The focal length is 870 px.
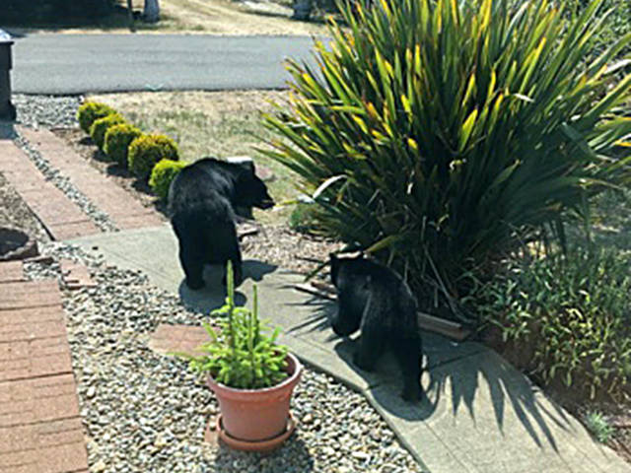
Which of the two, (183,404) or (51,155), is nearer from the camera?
(183,404)

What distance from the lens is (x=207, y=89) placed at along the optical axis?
50.1ft

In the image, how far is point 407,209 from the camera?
20.5 ft

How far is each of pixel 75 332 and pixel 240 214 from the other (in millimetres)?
3432

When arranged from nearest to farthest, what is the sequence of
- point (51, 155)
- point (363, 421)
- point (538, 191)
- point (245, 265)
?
point (363, 421) → point (538, 191) → point (245, 265) → point (51, 155)

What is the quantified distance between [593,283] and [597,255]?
1.48 feet

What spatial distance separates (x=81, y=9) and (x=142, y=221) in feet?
55.4

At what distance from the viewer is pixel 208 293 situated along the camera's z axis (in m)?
6.57

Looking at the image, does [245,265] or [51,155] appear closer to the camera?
[245,265]

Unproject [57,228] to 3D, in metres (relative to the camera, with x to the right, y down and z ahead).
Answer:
(-2.39, -0.08, 8.05)

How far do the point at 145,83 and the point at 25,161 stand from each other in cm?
542

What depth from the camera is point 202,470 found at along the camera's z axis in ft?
14.6

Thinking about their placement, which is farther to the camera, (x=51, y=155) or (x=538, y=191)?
(x=51, y=155)

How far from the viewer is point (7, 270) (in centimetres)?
654

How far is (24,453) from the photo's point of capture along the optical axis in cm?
441

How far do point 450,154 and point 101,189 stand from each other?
15.1 feet

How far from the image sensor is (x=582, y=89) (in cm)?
595

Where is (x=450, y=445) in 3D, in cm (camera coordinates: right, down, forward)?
(74, 115, 476)

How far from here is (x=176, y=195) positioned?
21.9 ft

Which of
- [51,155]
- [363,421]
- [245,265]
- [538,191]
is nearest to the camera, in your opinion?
[363,421]

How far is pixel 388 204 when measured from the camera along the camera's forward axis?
638 cm

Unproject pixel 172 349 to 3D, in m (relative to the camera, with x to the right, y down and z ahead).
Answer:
(-0.93, 0.73, 5.65)

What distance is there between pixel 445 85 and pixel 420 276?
1.38 metres
